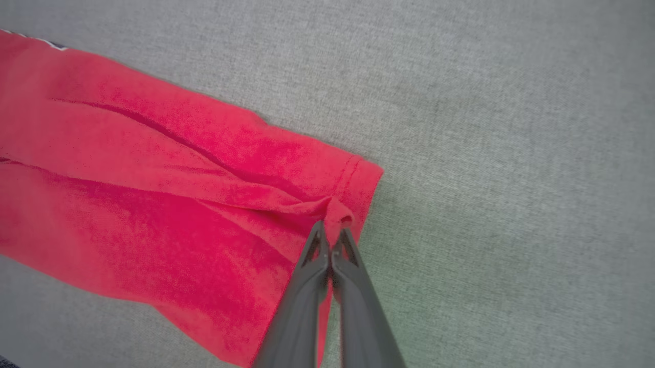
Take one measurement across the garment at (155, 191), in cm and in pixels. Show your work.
Physical span ≈ 13.1 cm
Edges: (112, 297), (196, 93)
Span in the image = √((196 - 112)² + (297 - 93)²) = 221 px
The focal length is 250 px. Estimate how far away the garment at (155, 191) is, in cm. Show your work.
Depth = focal length · physical span / span in the image = 250 · 13.1 / 221 = 14.8 cm
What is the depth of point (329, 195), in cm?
13.2
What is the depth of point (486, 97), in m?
0.142
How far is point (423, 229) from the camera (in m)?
0.138
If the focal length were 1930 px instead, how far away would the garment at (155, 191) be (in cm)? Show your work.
Depth = focal length · physical span / span in the image = 1930 · 13.1 / 221 = 114.4 cm
